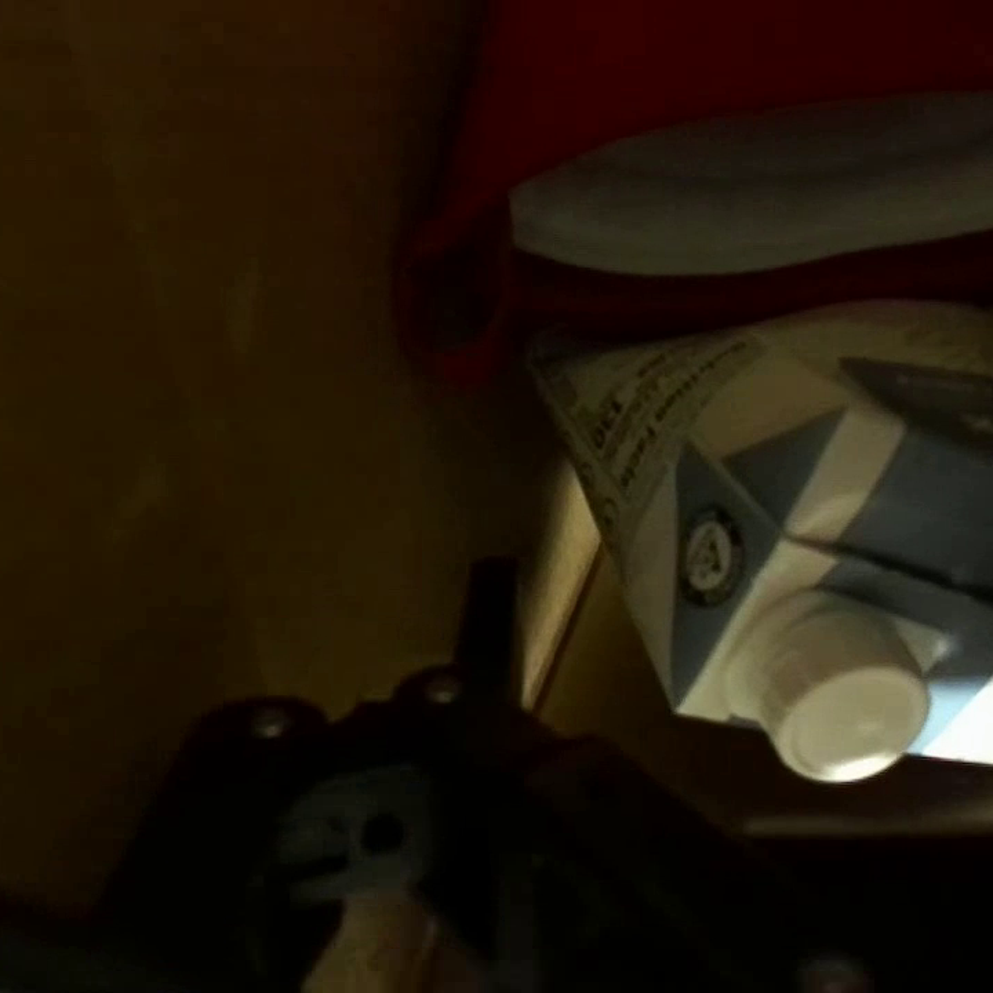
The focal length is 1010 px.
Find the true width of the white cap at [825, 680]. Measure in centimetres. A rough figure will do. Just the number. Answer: 3
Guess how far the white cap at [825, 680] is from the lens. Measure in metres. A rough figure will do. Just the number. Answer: 0.15
